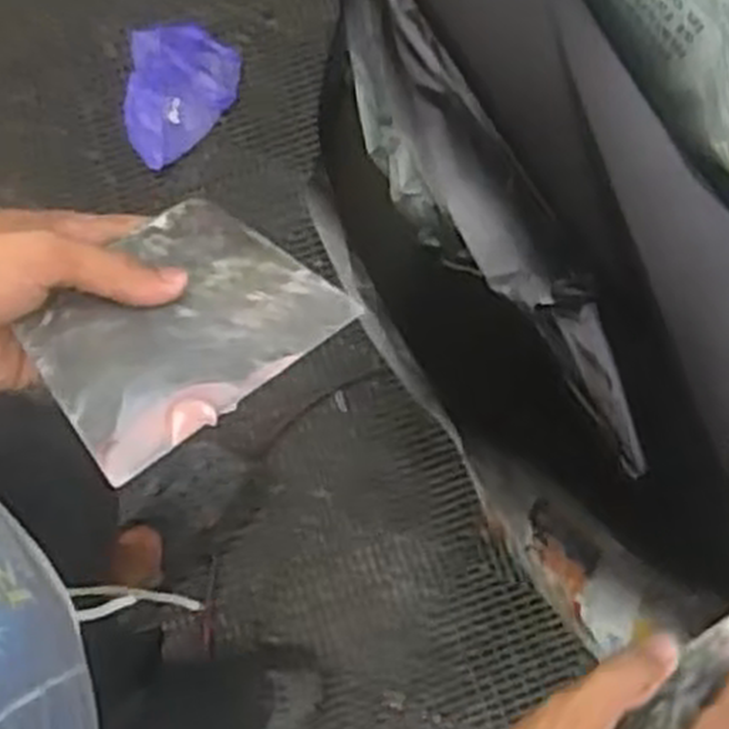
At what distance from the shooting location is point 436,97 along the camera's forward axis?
642 mm

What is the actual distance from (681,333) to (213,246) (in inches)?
12.82

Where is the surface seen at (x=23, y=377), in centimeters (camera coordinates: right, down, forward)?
(-15.4, 0.6, 47.7)

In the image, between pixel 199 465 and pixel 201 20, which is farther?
pixel 201 20

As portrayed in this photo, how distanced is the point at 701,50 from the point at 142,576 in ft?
3.461

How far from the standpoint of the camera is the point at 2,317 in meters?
0.432

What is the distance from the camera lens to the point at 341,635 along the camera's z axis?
139.9cm

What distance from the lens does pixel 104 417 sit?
430 mm

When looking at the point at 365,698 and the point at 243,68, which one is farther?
the point at 243,68

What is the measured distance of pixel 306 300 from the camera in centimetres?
49.5

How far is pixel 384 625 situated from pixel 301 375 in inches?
14.07

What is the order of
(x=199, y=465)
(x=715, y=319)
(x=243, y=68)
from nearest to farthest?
1. (x=715, y=319)
2. (x=199, y=465)
3. (x=243, y=68)

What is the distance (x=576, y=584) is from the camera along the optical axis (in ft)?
2.501

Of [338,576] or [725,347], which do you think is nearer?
[725,347]

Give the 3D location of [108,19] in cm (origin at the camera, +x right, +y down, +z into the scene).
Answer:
(-38.9, -52.6, 158.3)

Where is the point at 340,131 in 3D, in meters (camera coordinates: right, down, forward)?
(-0.021, -0.204, 0.904)

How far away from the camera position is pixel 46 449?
4.482 ft

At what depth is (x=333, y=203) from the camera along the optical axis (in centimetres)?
96.6

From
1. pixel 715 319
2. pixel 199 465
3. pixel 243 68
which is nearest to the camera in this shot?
pixel 715 319

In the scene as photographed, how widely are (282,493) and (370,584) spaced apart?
6.77 inches

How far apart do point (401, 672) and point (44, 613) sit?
101.5 cm

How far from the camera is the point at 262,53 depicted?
157.5cm

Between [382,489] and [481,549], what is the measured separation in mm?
155
